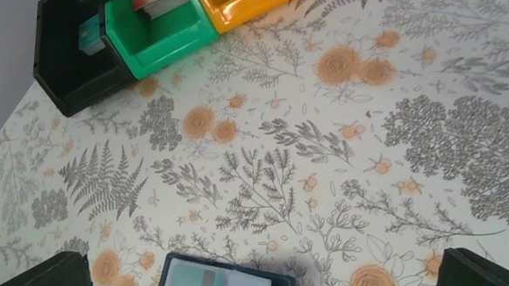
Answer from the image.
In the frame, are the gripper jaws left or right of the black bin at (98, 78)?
Right
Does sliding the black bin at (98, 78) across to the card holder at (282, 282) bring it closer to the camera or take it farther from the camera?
Closer
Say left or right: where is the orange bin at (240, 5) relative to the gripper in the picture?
Left
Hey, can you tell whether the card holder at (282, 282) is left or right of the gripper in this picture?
Right
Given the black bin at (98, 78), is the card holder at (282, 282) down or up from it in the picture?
Down
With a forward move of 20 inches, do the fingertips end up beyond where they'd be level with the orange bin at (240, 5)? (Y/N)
Y
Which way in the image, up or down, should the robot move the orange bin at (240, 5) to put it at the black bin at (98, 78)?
Down
